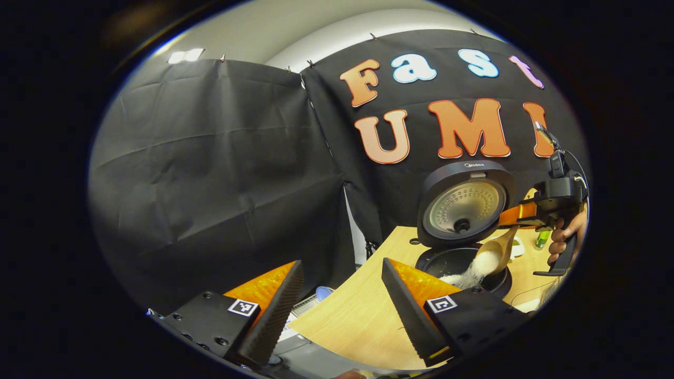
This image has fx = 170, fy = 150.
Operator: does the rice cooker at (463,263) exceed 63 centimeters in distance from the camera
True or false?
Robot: false
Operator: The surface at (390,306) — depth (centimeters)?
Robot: Depth: 36.2 centimeters.
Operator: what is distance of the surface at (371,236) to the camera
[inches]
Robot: Looks like 51.2 inches.
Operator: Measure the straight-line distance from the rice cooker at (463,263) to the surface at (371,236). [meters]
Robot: I'd say 1.001 meters.
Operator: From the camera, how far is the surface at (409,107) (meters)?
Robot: 0.702 meters or so.
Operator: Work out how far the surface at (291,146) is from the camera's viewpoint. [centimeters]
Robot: About 89.7 centimeters.
